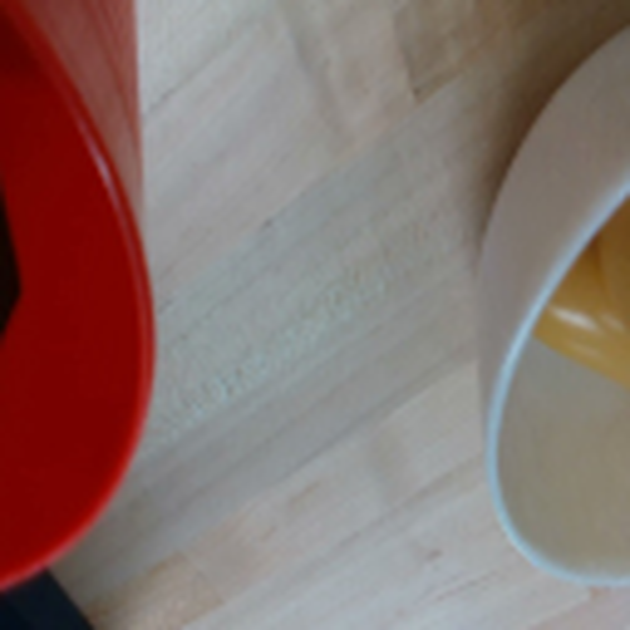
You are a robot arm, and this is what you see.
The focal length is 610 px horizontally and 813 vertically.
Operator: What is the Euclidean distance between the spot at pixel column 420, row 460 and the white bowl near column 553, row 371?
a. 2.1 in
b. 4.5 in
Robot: a.
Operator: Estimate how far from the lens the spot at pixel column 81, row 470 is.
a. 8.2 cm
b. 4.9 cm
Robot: a.
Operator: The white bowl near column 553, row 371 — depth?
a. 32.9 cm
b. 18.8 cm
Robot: b.
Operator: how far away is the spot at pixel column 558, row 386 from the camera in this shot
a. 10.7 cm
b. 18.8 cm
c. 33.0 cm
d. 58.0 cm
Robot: b.
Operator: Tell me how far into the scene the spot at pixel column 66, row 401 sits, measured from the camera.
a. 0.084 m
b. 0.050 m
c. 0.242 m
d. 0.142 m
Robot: a.
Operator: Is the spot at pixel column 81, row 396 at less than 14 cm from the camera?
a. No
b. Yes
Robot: b.
